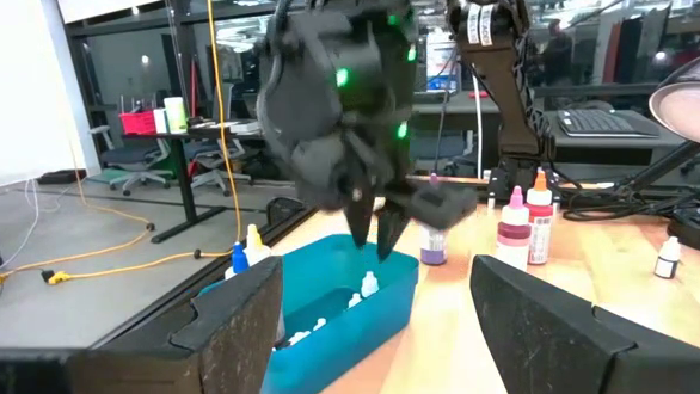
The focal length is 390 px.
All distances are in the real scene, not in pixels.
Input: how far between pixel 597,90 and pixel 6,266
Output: I get 4.39 metres.
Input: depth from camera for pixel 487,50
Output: Roughly 0.48 metres.
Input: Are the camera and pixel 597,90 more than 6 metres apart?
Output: no
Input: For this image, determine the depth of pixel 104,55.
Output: 4.28 metres or so.
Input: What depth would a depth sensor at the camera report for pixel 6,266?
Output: Looks like 2.54 metres.
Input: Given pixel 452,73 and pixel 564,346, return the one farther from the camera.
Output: It would be pixel 452,73.
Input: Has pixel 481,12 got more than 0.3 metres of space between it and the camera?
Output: yes
